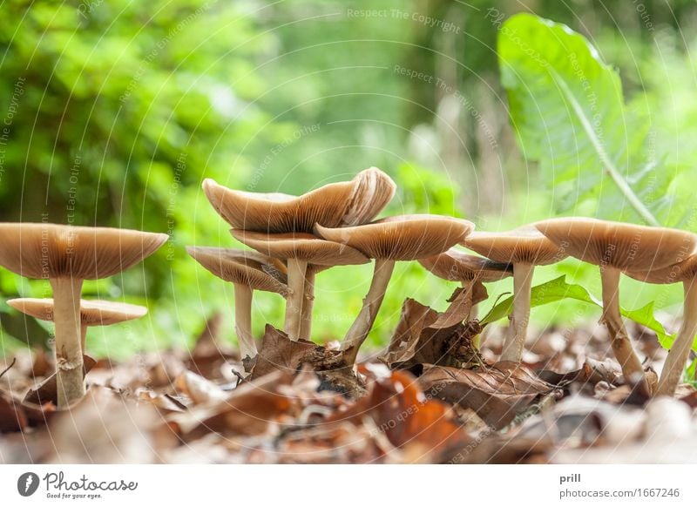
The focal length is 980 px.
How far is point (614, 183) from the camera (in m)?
0.417
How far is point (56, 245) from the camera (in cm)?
29.2
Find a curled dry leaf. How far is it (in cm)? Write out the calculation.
Location: (486, 389)
Opposite edges: (418, 381), (549, 393)
Size in pixels = sqrt((549 - 418)**2 + (393 - 381)**2) = 132 px
Real size ~ 4.3 cm
Depth = focal length * real size / size in pixels = 980 * 4.3 / 132 = 31.9 cm
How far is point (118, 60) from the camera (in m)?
0.534
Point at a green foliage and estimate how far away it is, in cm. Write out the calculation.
Location: (580, 122)
Opposite edges: (509, 19), (650, 223)
Size in pixels = sqrt((650 - 509)**2 + (223 - 19)**2) = 248 px
Real size ~ 10.6 cm
Depth = focal length * real size / size in pixels = 980 * 10.6 / 248 = 41.9 cm
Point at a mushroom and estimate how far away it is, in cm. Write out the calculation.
Location: (304, 206)
Opposite edges: (217, 211), (393, 195)
Size in pixels = sqrt((393 - 217)**2 + (211 - 195)**2) = 177 px
Real size ~ 6.0 cm
Depth = focal length * real size / size in pixels = 980 * 6.0 / 177 = 33.2 cm
